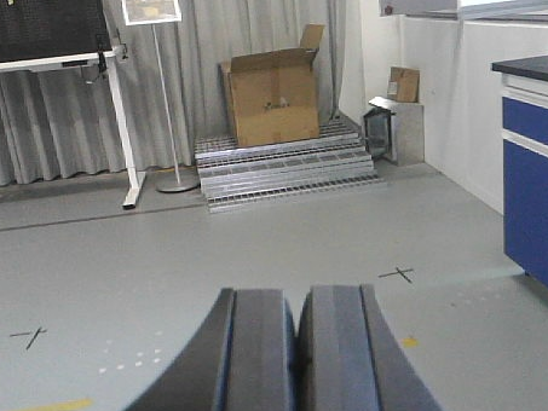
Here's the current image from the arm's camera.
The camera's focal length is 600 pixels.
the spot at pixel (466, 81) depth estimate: 2.84 m.
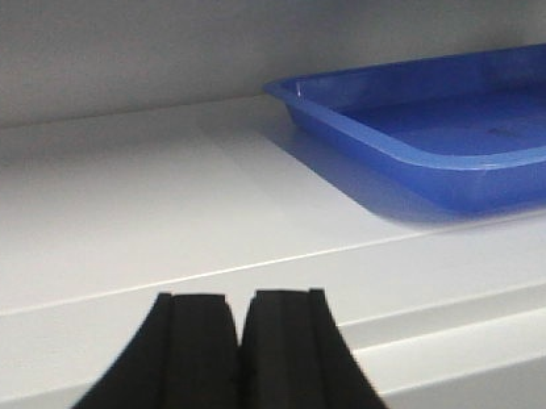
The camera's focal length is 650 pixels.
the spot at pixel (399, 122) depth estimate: 0.47 m.
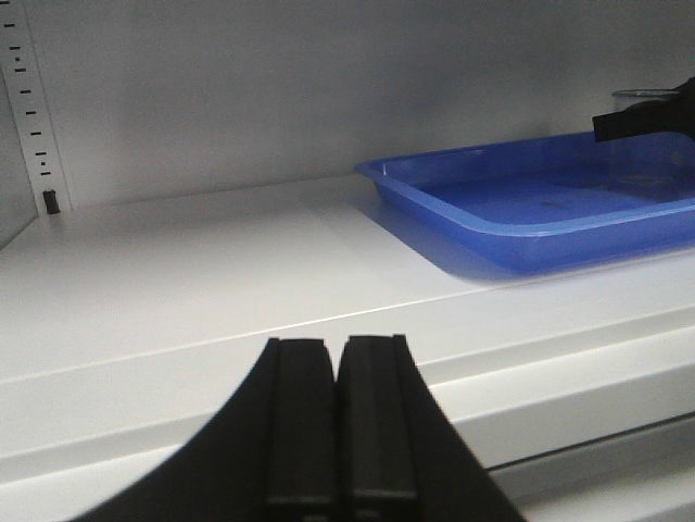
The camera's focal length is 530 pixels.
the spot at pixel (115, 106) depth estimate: 0.54 m.
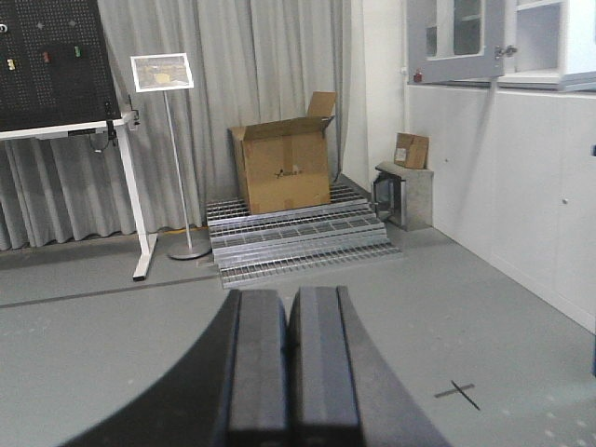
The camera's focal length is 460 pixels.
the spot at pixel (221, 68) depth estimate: 2.99 m.
